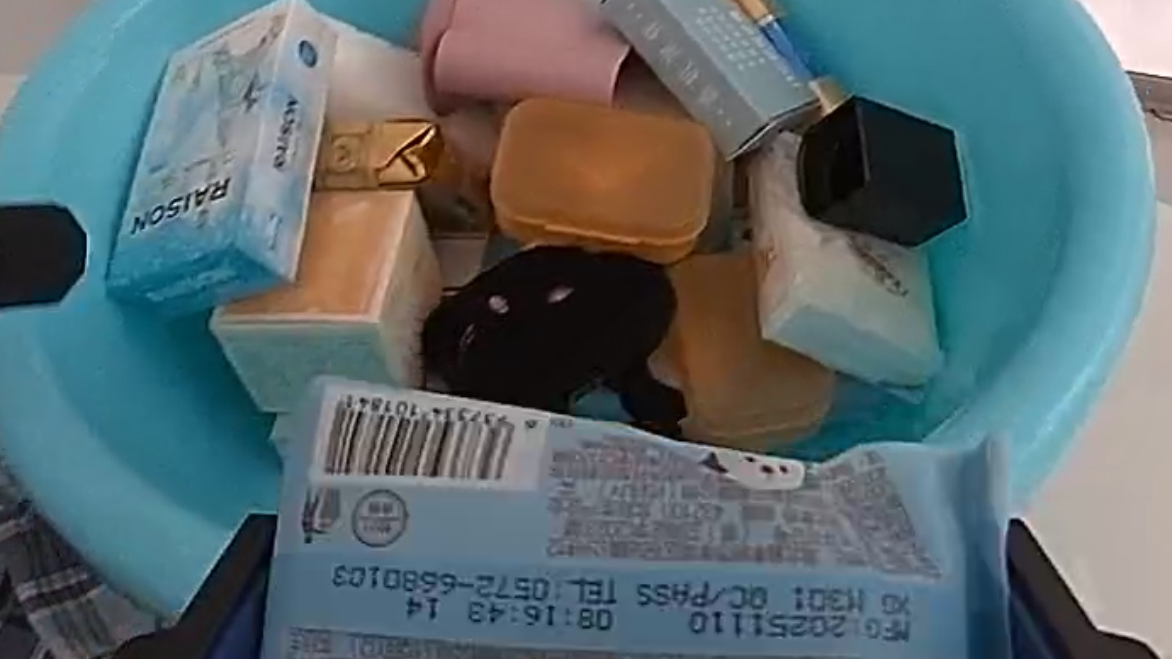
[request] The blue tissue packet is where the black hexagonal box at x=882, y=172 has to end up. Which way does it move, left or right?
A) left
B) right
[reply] A
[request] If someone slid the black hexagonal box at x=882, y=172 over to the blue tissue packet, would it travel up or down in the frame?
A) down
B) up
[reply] A
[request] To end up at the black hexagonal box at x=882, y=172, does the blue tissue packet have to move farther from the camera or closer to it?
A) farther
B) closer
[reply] A
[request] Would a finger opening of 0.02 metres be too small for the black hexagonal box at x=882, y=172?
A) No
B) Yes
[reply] B
